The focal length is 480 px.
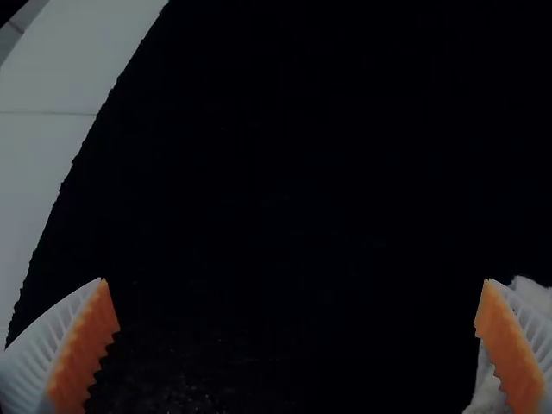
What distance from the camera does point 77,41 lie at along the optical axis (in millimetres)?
385

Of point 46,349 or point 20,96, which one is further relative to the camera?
point 20,96

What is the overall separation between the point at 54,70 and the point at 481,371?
41.7 cm

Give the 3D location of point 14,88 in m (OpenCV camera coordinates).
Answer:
(-0.285, -0.126, 0.371)

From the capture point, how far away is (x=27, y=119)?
13.63 inches

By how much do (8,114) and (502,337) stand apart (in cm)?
43.0

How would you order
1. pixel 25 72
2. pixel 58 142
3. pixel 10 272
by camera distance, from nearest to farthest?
pixel 10 272 < pixel 58 142 < pixel 25 72

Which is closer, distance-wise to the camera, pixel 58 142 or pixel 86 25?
pixel 58 142

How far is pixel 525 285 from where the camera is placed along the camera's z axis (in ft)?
0.605

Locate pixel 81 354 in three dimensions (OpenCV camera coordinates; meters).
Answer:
(-0.049, 0.031, 0.090)

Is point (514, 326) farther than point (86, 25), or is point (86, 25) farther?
point (86, 25)

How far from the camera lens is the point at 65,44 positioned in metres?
0.387

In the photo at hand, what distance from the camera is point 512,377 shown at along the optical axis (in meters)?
0.089

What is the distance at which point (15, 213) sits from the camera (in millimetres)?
301

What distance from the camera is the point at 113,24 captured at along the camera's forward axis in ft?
1.273

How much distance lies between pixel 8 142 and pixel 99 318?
0.326m

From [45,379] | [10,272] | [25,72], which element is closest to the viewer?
[45,379]

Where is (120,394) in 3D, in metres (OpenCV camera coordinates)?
(-0.096, 0.095, 0.220)

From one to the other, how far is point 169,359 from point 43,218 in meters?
0.156

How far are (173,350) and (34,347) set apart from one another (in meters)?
0.154

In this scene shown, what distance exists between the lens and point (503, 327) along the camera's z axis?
9.6 centimetres

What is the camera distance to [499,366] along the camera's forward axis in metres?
0.097
